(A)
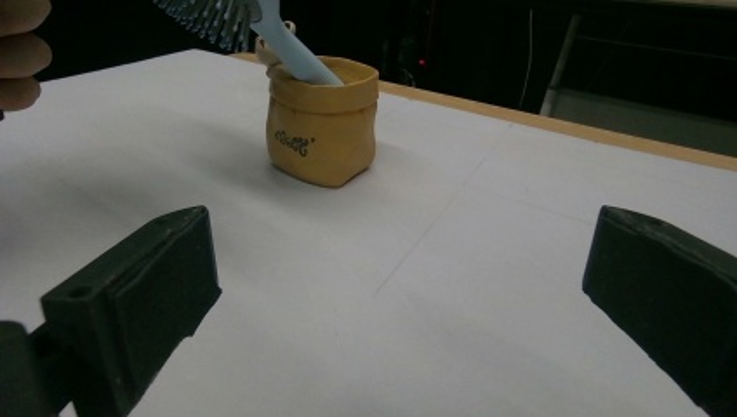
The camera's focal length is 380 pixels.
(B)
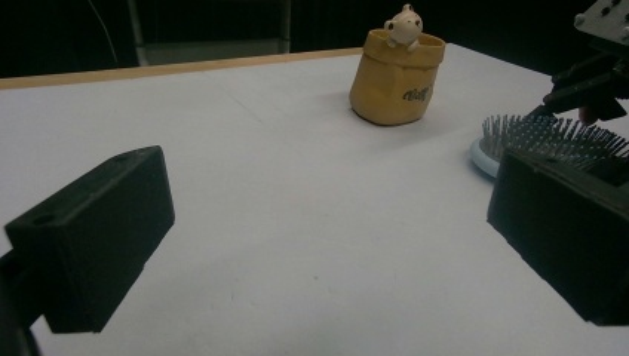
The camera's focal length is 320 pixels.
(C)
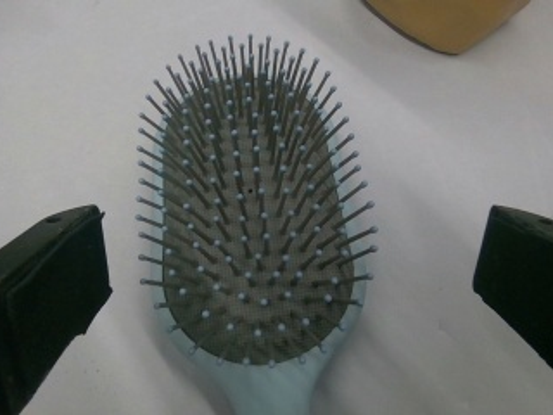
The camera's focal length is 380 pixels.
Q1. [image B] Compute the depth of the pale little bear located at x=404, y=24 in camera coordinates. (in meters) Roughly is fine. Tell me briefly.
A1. 0.26m.

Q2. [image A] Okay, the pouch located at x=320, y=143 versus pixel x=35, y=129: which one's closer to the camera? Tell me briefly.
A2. The pouch located at x=320, y=143, it seems.

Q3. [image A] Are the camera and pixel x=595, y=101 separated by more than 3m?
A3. no

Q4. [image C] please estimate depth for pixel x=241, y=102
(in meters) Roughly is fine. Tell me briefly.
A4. Roughly 0.13m from the viewpoint.

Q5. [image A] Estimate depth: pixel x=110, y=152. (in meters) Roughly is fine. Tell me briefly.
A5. Somewhere near 0.32m.

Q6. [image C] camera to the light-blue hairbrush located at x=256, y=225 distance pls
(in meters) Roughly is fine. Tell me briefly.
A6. 0.10m from the camera.

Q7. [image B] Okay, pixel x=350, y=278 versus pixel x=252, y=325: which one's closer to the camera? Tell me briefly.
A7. Pixel x=252, y=325.

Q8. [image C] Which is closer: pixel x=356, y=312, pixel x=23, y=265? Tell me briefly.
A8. Pixel x=23, y=265 is the nearer one.

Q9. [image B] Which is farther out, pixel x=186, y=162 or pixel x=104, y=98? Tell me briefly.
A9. Pixel x=104, y=98 is further away.

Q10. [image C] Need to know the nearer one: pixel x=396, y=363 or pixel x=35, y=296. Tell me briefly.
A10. Should be pixel x=35, y=296.

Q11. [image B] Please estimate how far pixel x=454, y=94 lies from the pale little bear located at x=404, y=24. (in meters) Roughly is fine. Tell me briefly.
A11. About 0.20m, straight-line.

